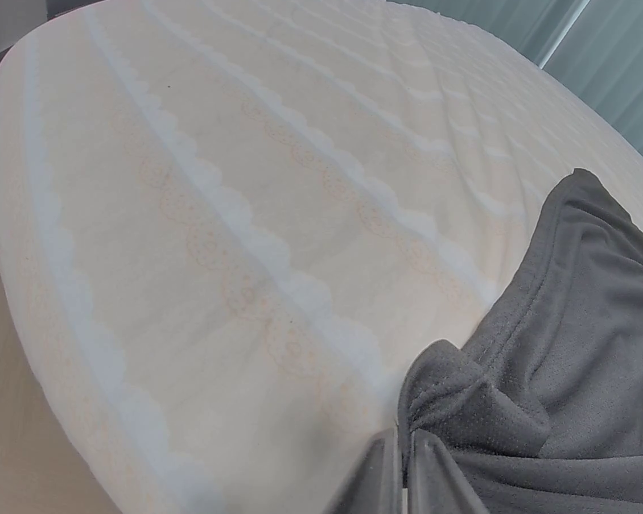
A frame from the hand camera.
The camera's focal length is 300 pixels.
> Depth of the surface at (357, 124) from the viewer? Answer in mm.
Depth: 210 millimeters.
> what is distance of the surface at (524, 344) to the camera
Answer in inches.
Its depth is about 4 inches.
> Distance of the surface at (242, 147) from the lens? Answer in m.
Around 0.17 meters.
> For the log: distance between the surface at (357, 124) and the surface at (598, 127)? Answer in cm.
I'd say 85 centimeters.
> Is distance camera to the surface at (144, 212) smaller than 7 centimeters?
No
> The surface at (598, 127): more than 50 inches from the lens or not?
No
